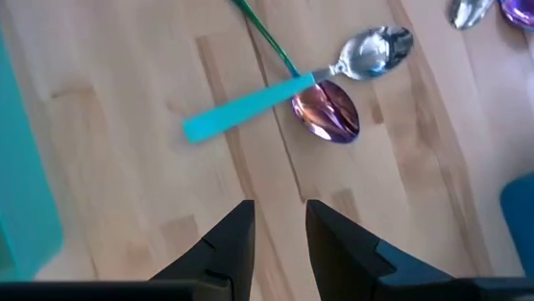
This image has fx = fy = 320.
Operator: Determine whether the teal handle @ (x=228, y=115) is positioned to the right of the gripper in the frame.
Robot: no
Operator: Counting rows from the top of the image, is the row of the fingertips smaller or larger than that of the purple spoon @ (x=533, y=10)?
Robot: larger
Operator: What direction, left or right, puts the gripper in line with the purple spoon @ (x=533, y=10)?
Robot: right
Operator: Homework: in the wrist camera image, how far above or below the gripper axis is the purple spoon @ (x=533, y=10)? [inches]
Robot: up by 3.3in
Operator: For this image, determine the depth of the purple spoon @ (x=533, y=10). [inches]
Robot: 9.9in
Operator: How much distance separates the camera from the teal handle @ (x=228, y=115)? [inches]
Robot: 10.0in
